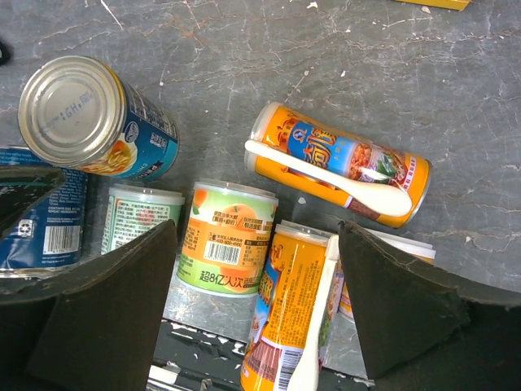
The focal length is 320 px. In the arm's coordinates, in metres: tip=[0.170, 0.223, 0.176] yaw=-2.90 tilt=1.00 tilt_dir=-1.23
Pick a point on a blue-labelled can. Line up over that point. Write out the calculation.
Blue-labelled can: pixel (42, 244)
Where the gripper would land: (278, 231)
Offset right in the image: about -0.204 m
Offset up in the image: about -0.012 m
Image right, in the arm's axes = (cos(yaw), sin(yaw)) = (cos(-2.90), sin(-2.90)) = (-0.971, -0.239)
Image up, in the arm's axes = (-sin(yaw), cos(yaw)) = (0.239, -0.971)
Move = offset right * image right + offset up * image up = -0.204 * (-0.971, -0.239) + (-0.012) * (0.239, -0.971) = (0.195, 0.060) m
Target = tip + move = (0.170, 0.223) + (0.195, 0.060) = (0.365, 0.283) m
Distance to move = sqrt(0.195^2 + 0.060^2) = 0.204 m
Lined up to begin with (within 0.02 m)? 0.204 >= 0.02, so no
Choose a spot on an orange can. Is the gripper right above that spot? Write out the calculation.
Orange can: pixel (290, 280)
Where the gripper would land: (278, 231)
Offset right in the image: about 0.010 m
Offset up in the image: about -0.038 m
Image right, in the arm's axes = (cos(yaw), sin(yaw)) = (cos(-2.90), sin(-2.90)) = (-0.971, -0.239)
Image up, in the arm's axes = (-sin(yaw), cos(yaw)) = (0.239, -0.971)
Move = offset right * image right + offset up * image up = 0.010 * (-0.971, -0.239) + (-0.038) * (0.239, -0.971) = (-0.019, 0.035) m
Target = tip + move = (0.170, 0.223) + (-0.019, 0.035) = (0.151, 0.258) m
Distance to move = sqrt((-0.019)^2 + 0.035^2) = 0.040 m
Lined up (within 0.02 m)? 0.040 >= 0.02, so no
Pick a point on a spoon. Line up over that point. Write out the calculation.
Spoon: pixel (387, 199)
Where the gripper would land: (278, 231)
Offset right in the image: about 0.084 m
Offset up in the image: about 0.024 m
Image right, in the arm's axes = (cos(yaw), sin(yaw)) = (cos(-2.90), sin(-2.90)) = (-0.971, -0.239)
Image up, in the arm's axes = (-sin(yaw), cos(yaw)) = (0.239, -0.971)
Move = offset right * image right + offset up * image up = 0.084 * (-0.971, -0.239) + 0.024 * (0.239, -0.971) = (-0.076, -0.043) m
Target = tip + move = (0.170, 0.223) + (-0.076, -0.043) = (0.094, 0.180) m
Distance to move = sqrt((-0.076)^2 + (-0.043)^2) = 0.087 m
Lined up to begin with (within 0.02 m)? 0.087 >= 0.02, so no
